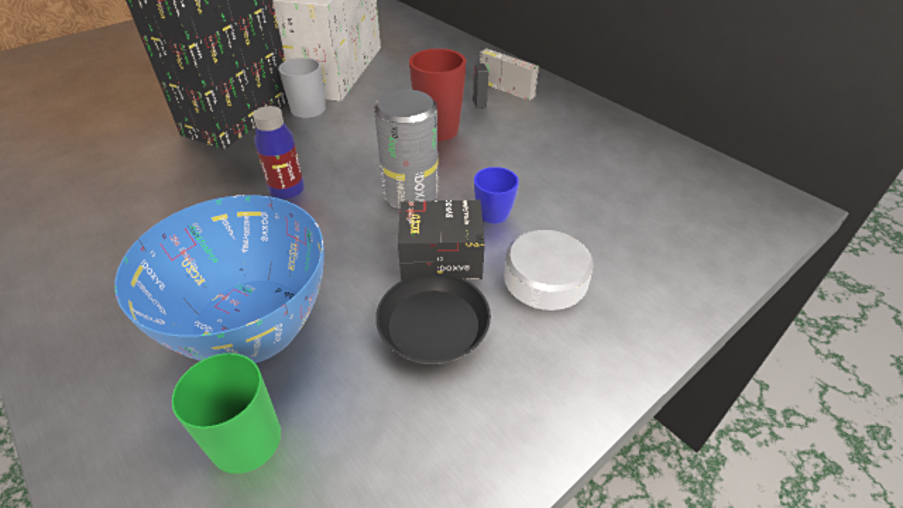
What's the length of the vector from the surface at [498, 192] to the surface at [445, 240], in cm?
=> 9.7
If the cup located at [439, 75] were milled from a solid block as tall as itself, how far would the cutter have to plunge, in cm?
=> 9.8
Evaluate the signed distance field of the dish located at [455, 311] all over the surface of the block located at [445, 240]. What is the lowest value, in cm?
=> 0.8
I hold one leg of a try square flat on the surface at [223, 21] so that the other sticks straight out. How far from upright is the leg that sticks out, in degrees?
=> 90
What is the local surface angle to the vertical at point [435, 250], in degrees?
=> 1
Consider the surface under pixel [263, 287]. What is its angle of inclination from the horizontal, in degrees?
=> 3
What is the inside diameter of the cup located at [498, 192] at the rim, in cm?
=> 4.5
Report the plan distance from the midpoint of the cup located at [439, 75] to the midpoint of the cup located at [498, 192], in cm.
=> 19.3
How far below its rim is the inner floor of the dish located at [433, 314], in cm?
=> 1.5
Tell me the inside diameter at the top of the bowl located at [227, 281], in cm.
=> 16.2
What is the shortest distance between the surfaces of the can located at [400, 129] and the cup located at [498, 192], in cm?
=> 4.6
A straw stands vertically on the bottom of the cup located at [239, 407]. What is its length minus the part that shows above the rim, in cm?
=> 7.3
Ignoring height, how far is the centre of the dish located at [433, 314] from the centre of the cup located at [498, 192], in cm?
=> 17.8
